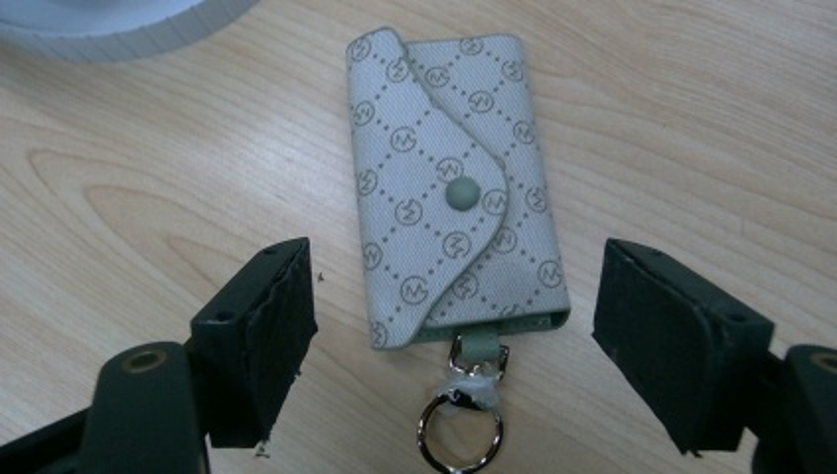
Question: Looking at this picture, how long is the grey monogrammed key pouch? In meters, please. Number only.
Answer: 0.098

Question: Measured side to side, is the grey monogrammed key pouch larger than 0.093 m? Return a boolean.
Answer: False

